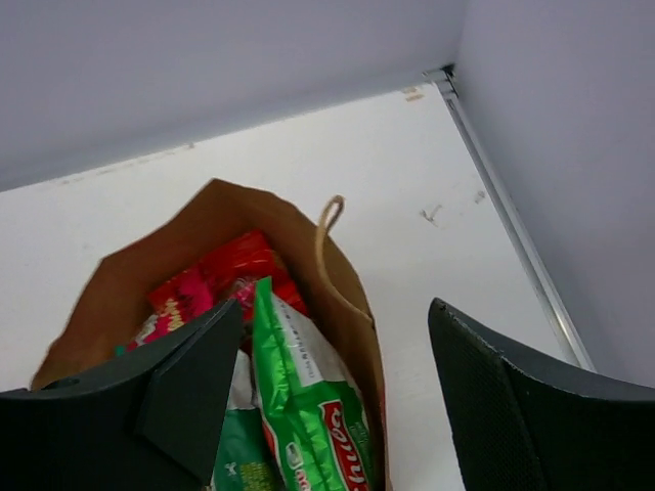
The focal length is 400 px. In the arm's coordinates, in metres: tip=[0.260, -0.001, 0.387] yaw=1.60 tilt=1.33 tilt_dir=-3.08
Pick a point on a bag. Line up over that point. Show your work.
Bag: pixel (113, 309)
Where the gripper would land: (373, 403)
Gap right in the image ≈ -0.222 m
Gap up in the image ≈ 0.062 m
Image right, in the arm's axes = (cos(yaw), sin(yaw)) = (cos(1.60), sin(1.60)) = (-0.029, 1.000)
Image up, in the arm's axes = (-sin(yaw), cos(yaw)) = (-1.000, -0.029)
Move = gap right × image right + gap up × image up = -0.222 × (-0.029, 1.000) + 0.062 × (-1.000, -0.029) = (-0.056, -0.224) m
Target = tip + move = (0.260, -0.001) + (-0.056, -0.224) = (0.204, -0.225) m
Length of the move = √((-0.056)² + (-0.224)²) = 0.231 m
Lined up before the move (within 0.02 m)? 0.231 ≥ 0.02, so no
